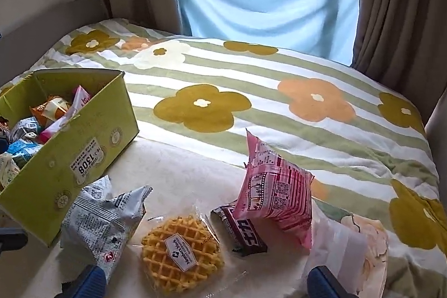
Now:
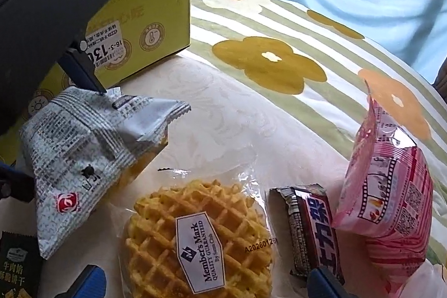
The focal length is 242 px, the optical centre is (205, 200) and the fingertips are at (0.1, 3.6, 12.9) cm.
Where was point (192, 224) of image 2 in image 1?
[173, 240]
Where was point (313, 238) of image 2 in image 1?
[238, 229]
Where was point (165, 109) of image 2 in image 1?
[139, 195]
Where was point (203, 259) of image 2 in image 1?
[183, 254]
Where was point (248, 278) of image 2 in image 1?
[207, 257]
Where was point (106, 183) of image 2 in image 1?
[123, 242]
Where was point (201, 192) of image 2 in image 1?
[172, 224]
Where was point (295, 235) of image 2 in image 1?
[228, 230]
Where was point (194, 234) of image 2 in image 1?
[175, 244]
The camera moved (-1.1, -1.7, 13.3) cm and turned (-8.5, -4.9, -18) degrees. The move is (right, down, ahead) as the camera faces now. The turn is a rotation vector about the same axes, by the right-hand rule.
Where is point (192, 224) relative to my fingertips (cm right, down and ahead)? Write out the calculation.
Match in image 1: (173, 240)
Lens distortion: small
Corrected for the turn = (173, 240) rotated by (8.5, 4.9, 18) degrees = (189, 196)
Parallax in y = 196 - 224 = -28 px
Pixels from centre = 196 - 200 = -4 px
Depth = (focal length × move down - pixels from centre × move ahead) / parallax = (242 × (-1.7) - (-4) × 13.3) / (-28) = (-411.4 - (-53.2)) / (-28) = -358.2 / (-28) = 12.8 cm
Right of the camera = (x - centre x) × depth / focal length = (192 - 205) × 12.8 / 242 = -0.7 cm
Down from the camera = (y - centre y) × depth / focal length = (224 - 200) × 12.8 / 242 = 1.3 cm
Offset = (right, down, depth) - fingertips = (-0.7, 1.3, 12.8) - (0.1, 3.6, 12.9) = (-0.8, -2.3, -0.1) cm
If I closed now, would that point be between the fingertips? no
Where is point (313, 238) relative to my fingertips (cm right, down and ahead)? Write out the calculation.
Match in image 1: (238, 229)
Lens distortion: too large to triangulate
Depth ≈ 13.4 cm
Right of the camera ≈ 6.5 cm
Down from the camera ≈ 2.3 cm
Offset = (right, down, depth) - fingertips = (6.5, 2.3, 13.4) - (0.1, 3.6, 12.9) = (6.4, -1.3, 0.5) cm
If I closed now, would that point be between the fingertips? no
